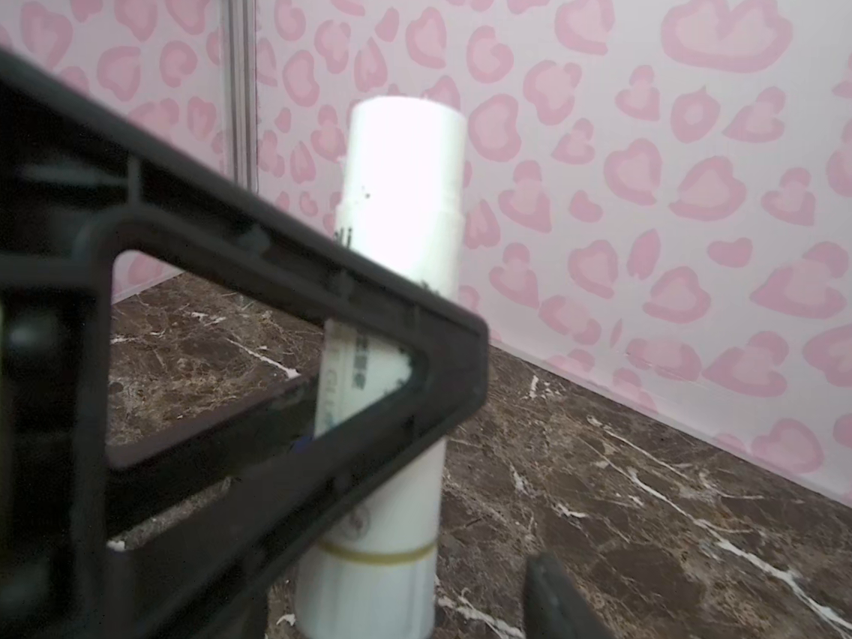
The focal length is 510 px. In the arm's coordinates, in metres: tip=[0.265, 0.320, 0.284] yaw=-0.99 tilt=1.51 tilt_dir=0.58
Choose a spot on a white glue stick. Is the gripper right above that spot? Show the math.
White glue stick: at (370, 568)
Spot straight below the gripper: (387, 545)
Error right in the picture: about -0.003 m
Error up in the picture: about -0.009 m
Picture right, in the arm's axes = (cos(yaw), sin(yaw)) = (cos(-0.99), sin(-0.99)) = (0.549, -0.836)
Picture up, in the arm's axes = (-sin(yaw), cos(yaw)) = (0.836, 0.549)
Move = error right * picture right + error up * picture up = -0.003 * (0.549, -0.836) + (-0.009) * (0.836, 0.549) = (-0.009, -0.002) m
Goal = tip + move = (0.265, 0.320) + (-0.009, -0.002) = (0.256, 0.318) m
Distance to move = sqrt((-0.009)^2 + (-0.002)^2) = 0.009 m
Lined up (within 0.02 m)? 0.009 < 0.02, so yes
